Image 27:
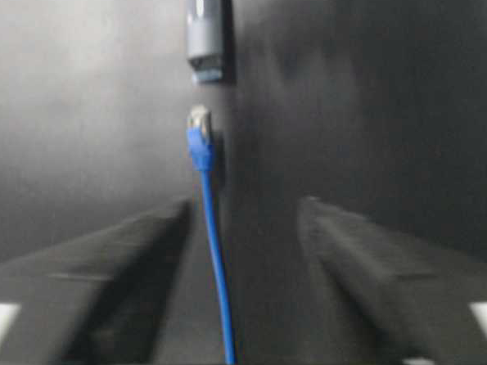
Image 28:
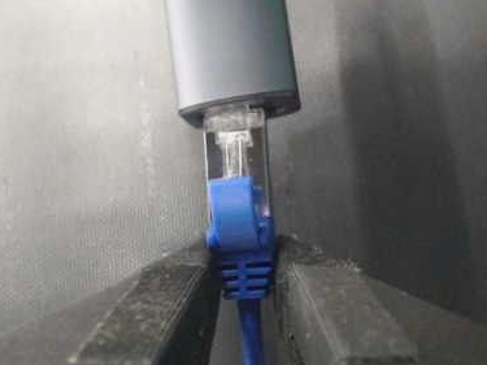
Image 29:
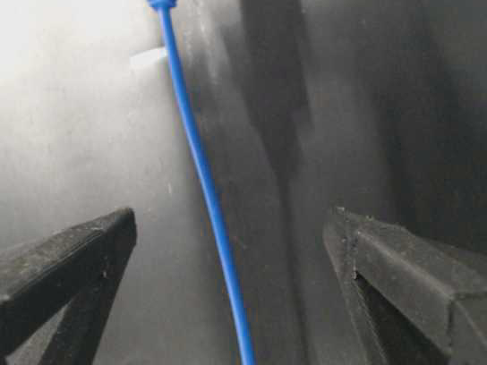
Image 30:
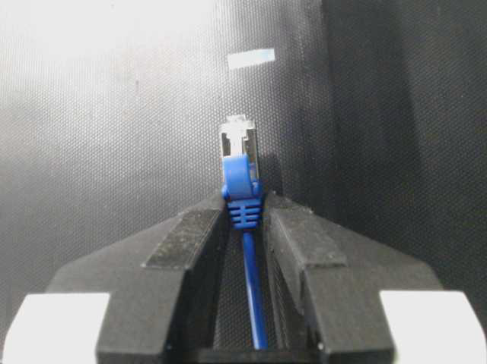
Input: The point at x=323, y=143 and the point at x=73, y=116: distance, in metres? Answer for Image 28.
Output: 0.075
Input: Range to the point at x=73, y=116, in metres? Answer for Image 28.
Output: 0.252
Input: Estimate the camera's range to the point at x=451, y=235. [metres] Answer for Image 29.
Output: 0.232
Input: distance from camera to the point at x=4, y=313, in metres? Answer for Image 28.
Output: 0.235
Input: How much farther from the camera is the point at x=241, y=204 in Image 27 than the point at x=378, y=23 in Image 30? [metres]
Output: 0.126
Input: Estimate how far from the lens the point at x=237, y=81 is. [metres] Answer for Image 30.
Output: 0.179
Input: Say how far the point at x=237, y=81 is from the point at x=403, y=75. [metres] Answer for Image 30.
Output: 0.058
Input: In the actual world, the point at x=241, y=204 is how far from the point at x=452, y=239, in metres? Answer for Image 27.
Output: 0.115
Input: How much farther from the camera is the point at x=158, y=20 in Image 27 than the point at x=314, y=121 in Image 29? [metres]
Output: 0.082
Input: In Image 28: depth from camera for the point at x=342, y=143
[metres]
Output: 0.239
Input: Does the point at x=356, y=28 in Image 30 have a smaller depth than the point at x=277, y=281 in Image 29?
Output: yes
